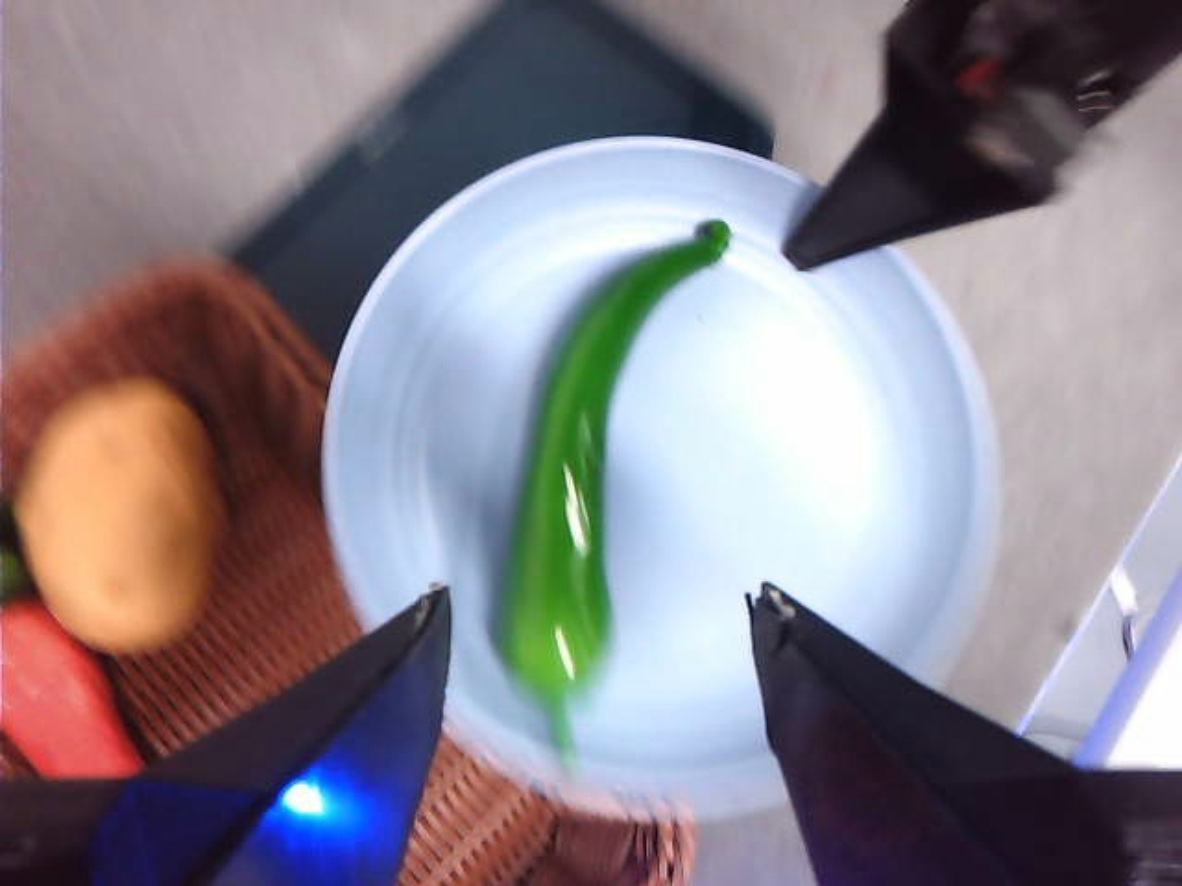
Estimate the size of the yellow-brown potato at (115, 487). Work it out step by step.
Real size ≈ 9.9 cm
Endpoints: (90, 387), (155, 645)
Apparent size = √((155 - 90)² + (645 - 387)²) = 266 px
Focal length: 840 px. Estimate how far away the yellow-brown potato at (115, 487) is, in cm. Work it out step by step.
Distance from the camera = focal length × real size / apparent size = 840 × 9.9 / 266 = 31.3 cm
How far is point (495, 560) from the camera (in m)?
0.252
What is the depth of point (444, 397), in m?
0.253
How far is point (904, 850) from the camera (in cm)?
8.1
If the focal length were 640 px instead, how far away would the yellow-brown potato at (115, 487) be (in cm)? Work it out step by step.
Distance from the camera = focal length × real size / apparent size = 640 × 9.9 / 266 = 23.8 cm
